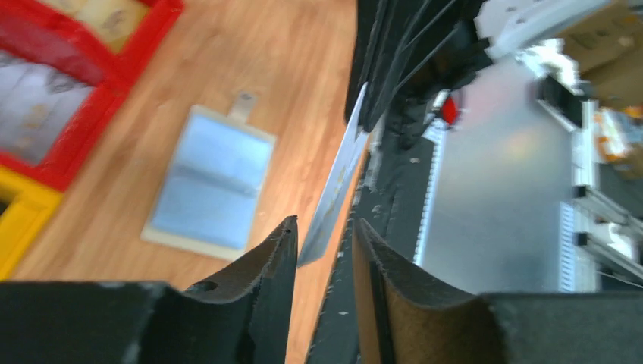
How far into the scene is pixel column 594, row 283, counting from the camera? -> 66.7 cm
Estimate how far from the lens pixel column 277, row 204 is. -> 39.8 cm
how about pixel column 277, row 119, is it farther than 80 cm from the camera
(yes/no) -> no
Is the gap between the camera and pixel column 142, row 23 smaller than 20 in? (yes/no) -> yes
